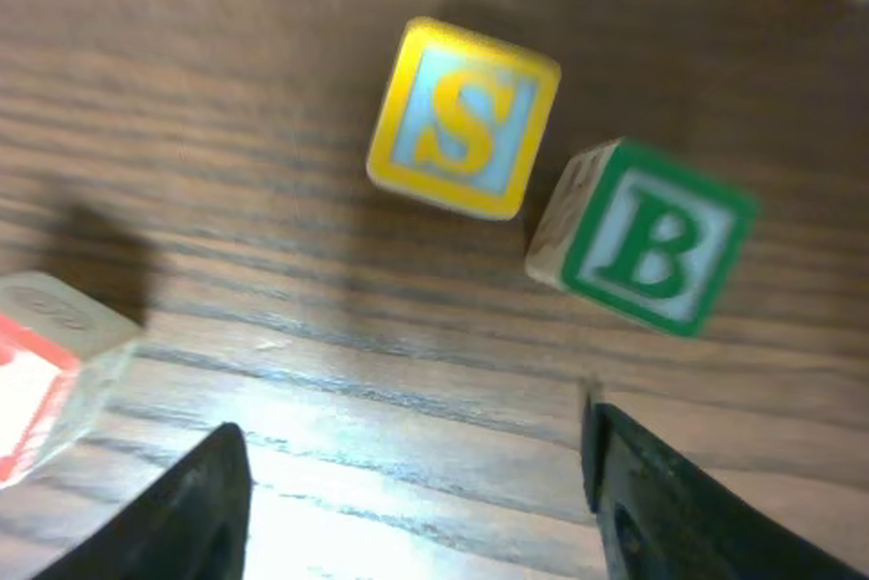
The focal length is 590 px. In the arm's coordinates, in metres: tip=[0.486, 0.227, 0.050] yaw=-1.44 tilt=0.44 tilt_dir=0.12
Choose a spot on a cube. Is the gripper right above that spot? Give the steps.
Cube: pixel (13, 355)
Spot straight below the gripper: (401, 397)
Error right in the image ≈ -0.075 m
Error up in the image ≈ 0.015 m
Image right, in the arm's axes = (cos(yaw), sin(yaw)) = (cos(-1.44), sin(-1.44)) = (0.130, -0.991)
Image up, in the arm's axes = (-sin(yaw), cos(yaw)) = (0.991, 0.130)
Move = error right * image right + error up * image up = -0.075 * (0.130, -0.991) + 0.015 * (0.991, 0.130) = (0.005, 0.076) m
Goal = tip + move = (0.486, 0.227) + (0.005, 0.076) = (0.491, 0.303) m
Distance to move = sqrt(0.005^2 + 0.076^2) = 0.076 m
Lined up (within 0.02 m)? 0.076 >= 0.02, so no
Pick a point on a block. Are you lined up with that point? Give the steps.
Block: pixel (470, 93)
Spot straight below the gripper: (401, 397)
Error right in the image ≈ 0.013 m
Error up in the image ≈ 0.065 m
Image right, in the arm's axes = (cos(yaw), sin(yaw)) = (cos(-1.44), sin(-1.44)) = (0.130, -0.991)
Image up, in the arm's axes = (-sin(yaw), cos(yaw)) = (0.991, 0.130)
Move = error right * image right + error up * image up = 0.013 * (0.130, -0.991) + 0.065 * (0.991, 0.130) = (0.066, -0.004) m
Goal = tip + move = (0.486, 0.227) + (0.066, -0.004) = (0.552, 0.223) m
Distance to move = sqrt(0.066^2 + (-0.004)^2) = 0.066 m
Lined up (within 0.02 m)? 0.066 >= 0.02, so no
